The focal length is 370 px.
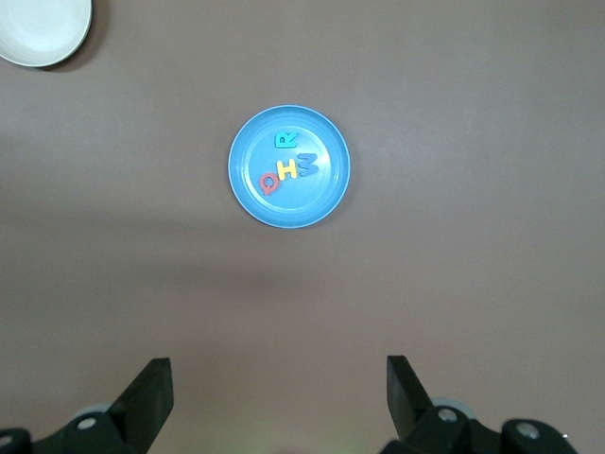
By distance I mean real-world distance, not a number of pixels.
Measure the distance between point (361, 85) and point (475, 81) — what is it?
183 mm

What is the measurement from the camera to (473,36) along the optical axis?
0.579 m

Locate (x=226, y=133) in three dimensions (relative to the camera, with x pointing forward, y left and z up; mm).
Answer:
(615, 132, 159)

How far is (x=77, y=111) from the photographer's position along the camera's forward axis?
0.619 metres

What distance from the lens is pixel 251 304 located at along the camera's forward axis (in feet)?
2.147

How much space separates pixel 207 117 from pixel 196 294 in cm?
31.0

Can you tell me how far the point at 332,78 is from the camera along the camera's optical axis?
1.957 feet

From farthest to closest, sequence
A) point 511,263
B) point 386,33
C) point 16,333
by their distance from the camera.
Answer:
point 16,333
point 511,263
point 386,33

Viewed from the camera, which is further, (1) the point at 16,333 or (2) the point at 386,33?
(1) the point at 16,333

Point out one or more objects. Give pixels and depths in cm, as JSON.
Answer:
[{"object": "blue plate", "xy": [311, 204], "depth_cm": 61.6}, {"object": "cream plate", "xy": [43, 28], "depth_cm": 59.8}]

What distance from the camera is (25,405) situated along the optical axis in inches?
27.66

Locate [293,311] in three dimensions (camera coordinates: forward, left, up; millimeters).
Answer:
(653, 20, -148)

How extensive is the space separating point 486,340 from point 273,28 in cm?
64.6

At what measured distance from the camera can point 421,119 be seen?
600mm

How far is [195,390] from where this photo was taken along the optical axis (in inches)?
26.87

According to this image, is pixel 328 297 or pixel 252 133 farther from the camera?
pixel 328 297

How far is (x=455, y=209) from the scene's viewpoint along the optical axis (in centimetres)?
61.7

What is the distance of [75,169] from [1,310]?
30.8 centimetres
